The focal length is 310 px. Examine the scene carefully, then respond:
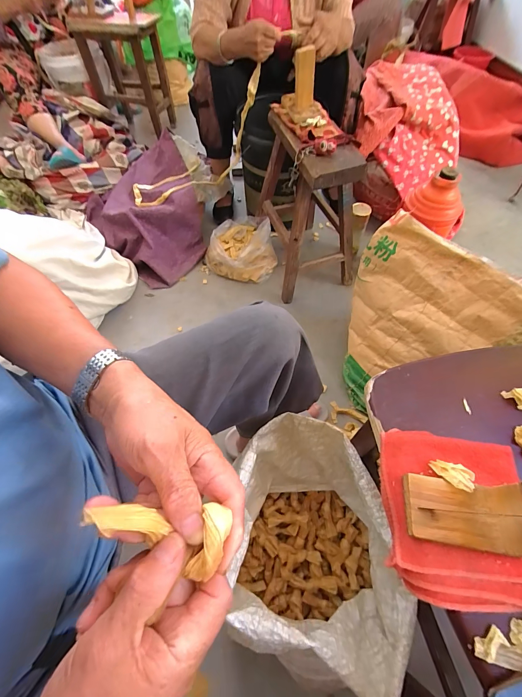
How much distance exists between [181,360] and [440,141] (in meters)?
1.284

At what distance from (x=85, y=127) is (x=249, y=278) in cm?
116.5

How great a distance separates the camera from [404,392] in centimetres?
41.3

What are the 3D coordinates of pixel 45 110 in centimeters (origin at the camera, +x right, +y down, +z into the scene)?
(-99.0, -109.2, 141.7)

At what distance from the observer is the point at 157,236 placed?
3.778 feet

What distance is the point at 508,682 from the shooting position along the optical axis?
0.263 meters

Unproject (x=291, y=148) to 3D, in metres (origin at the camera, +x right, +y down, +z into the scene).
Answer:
(0.082, -0.536, 0.829)

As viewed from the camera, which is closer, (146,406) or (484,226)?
(146,406)

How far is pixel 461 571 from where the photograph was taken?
303mm

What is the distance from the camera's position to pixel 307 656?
52.4cm

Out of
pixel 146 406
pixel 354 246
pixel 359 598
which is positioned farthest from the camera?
pixel 354 246

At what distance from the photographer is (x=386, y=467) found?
0.361m

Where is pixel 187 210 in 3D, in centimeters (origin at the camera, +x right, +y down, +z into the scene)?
(-26.8, -50.0, 111.8)

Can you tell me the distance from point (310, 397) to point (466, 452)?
32.9cm

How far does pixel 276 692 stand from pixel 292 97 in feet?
4.605

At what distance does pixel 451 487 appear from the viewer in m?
0.328

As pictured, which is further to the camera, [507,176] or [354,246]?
[507,176]

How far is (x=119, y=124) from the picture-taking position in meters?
1.600

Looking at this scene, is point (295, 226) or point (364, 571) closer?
point (364, 571)

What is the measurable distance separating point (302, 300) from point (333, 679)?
0.934 meters

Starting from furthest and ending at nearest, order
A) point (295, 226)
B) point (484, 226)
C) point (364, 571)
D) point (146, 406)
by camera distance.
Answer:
1. point (484, 226)
2. point (295, 226)
3. point (364, 571)
4. point (146, 406)

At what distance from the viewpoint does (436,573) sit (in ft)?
1.000

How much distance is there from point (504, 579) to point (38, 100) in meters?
2.180
